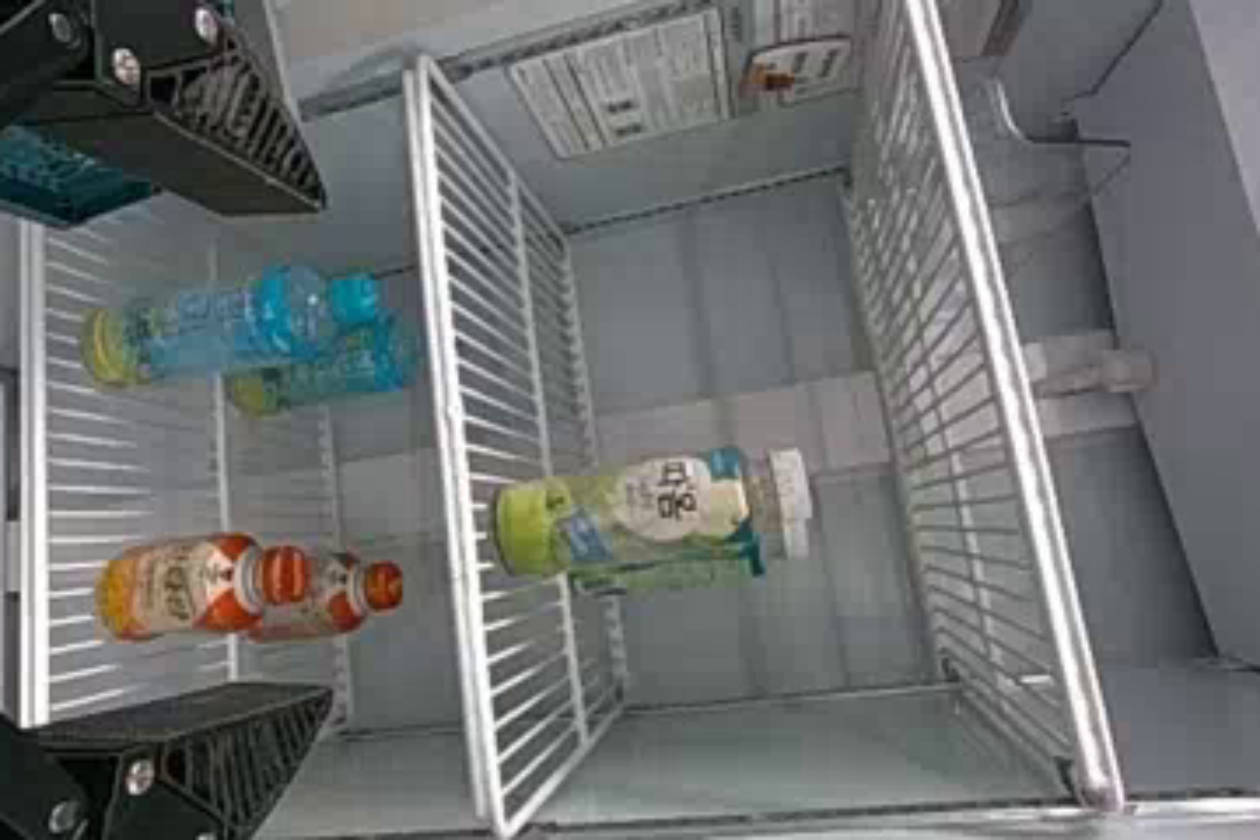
Input: Estimate the distance between the camera and the bottle at (267, 323). (in centimeters)
Output: 48.5 cm
Input: How far should the jaws open to grab the bottle at (267, 323)? (in centimeters)
Output: 5.1 cm
